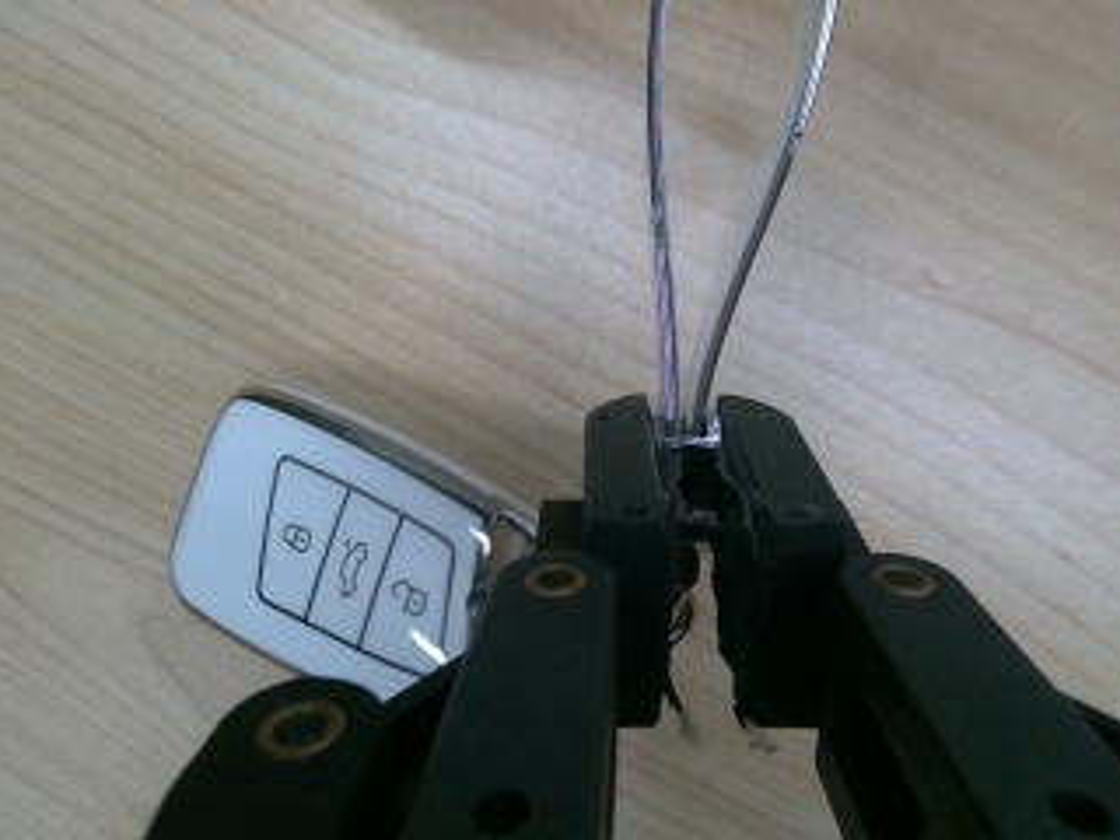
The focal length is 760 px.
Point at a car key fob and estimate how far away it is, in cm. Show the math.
Pixel: (348, 537)
Edges: (286, 658), (397, 436)
Apparent size = sqrt((397 - 286)^2 + (658 - 436)^2) = 248 px
True size ≈ 4.0 cm
Depth = focal length * true size / apparent size = 760 * 4.0 / 248 = 12.3 cm
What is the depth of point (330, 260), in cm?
14.0
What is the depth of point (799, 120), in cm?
13.9
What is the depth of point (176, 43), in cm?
14.3
